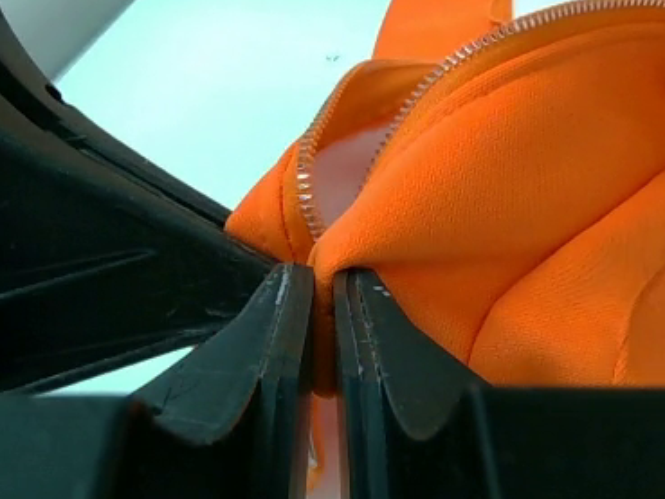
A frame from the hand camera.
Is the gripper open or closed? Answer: The gripper is closed on a fold of fabric.
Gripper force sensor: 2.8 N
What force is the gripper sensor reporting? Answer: The gripper force sensor reads 2.8 N.
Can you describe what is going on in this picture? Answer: Dark gripper fingers are pinching a fold of bright orange fabric that has an open zipper with metallic-looking teeth. A large black part reaches in from the left. The background is a smooth, pale bluish-green surface.
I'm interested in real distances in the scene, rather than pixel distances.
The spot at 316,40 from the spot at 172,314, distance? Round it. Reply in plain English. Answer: The spot at 316,40 and the spot at 172,314 are 49 cm apart.
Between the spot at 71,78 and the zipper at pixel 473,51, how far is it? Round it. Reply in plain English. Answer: Measured point to point, the zipper at pixel 473,51 and the spot at 71,78 are 62 cm apart.
